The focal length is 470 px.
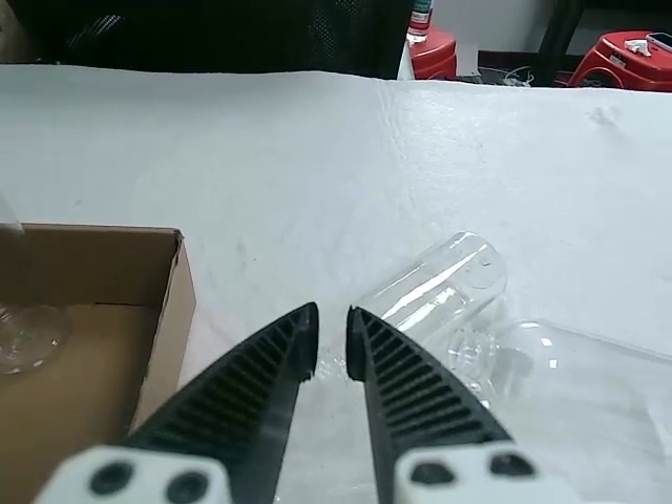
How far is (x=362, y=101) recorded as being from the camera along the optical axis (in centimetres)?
39.9

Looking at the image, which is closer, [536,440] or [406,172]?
[536,440]

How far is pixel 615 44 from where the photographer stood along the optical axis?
1.352 metres

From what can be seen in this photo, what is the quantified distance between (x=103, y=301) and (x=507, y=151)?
297 mm

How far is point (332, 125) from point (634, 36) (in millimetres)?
1461

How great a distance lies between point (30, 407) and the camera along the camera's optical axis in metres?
0.213

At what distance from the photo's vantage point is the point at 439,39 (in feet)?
4.190

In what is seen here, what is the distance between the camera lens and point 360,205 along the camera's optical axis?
30.9cm

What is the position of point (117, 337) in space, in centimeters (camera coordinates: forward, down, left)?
(23.9, 4.3, 11.5)

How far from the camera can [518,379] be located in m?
0.233

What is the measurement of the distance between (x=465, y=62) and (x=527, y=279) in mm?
1710

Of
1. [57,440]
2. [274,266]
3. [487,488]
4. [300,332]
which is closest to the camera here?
[487,488]

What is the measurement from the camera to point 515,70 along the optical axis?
1936 mm

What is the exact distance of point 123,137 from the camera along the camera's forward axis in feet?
1.095

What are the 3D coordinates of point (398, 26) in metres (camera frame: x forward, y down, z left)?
(0.554, -0.263, -0.061)

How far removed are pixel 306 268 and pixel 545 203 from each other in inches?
6.91

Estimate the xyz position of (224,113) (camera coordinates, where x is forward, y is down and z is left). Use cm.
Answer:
(36.6, -10.7, 9.4)

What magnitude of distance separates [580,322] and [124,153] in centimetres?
30.3

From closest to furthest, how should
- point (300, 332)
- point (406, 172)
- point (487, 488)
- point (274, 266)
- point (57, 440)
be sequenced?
point (487, 488) < point (300, 332) < point (57, 440) < point (274, 266) < point (406, 172)

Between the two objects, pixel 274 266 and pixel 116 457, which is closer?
pixel 116 457

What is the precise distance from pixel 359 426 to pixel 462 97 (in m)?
0.311

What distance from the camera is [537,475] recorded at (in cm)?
7.5

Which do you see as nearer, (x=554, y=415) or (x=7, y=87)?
(x=554, y=415)
